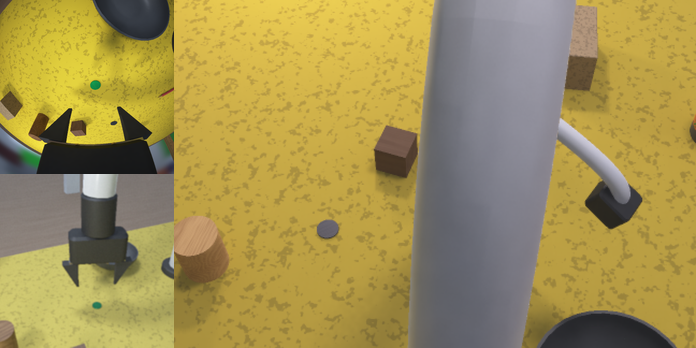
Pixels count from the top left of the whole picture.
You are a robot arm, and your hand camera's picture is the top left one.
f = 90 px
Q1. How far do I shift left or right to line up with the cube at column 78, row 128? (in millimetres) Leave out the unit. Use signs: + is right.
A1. -43

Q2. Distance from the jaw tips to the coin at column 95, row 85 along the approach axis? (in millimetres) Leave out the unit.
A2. 63

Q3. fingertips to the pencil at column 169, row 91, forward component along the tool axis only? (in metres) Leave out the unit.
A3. 0.07

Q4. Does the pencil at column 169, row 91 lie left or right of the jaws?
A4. right

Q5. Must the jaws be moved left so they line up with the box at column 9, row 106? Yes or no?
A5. yes

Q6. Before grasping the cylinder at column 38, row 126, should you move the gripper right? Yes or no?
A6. no

